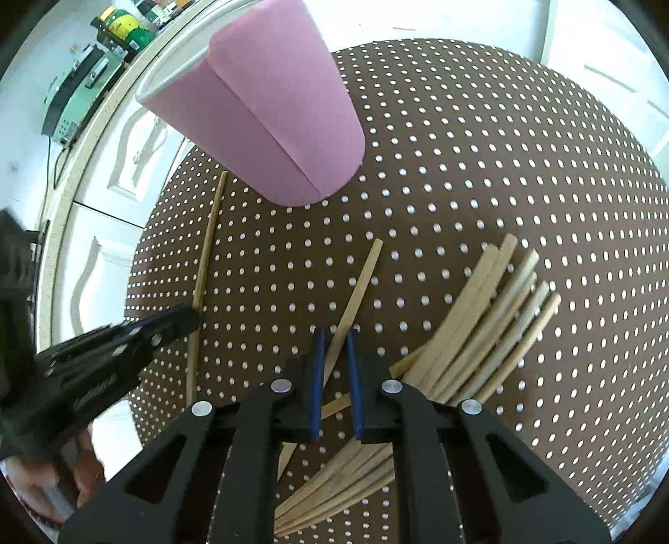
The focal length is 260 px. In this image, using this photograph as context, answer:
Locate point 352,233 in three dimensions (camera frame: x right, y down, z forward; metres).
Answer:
(0.009, -0.020, 0.127)

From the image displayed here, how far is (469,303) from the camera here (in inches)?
3.93

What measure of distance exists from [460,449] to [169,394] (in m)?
0.20

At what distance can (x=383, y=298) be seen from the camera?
4.56 inches

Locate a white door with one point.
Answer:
(606,63)

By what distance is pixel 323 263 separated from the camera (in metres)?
0.13

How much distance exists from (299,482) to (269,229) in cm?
14.9

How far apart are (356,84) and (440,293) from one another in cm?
15.1

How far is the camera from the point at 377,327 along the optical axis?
11.5 cm

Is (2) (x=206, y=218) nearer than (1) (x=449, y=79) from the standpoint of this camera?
No

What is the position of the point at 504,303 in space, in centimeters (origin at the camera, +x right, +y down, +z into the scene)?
(7.4, 1.3, 9.4)

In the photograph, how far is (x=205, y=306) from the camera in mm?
153

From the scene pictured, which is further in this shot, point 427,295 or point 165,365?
point 165,365

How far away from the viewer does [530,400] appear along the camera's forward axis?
8.1 cm

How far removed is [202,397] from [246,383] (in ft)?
0.14

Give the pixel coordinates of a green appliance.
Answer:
[71,105]

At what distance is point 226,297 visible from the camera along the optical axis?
0.481 ft

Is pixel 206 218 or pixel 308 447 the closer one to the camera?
pixel 308 447

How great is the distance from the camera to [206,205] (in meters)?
0.17

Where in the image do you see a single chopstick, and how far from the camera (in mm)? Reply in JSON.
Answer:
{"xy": [360, 285], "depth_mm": 119}
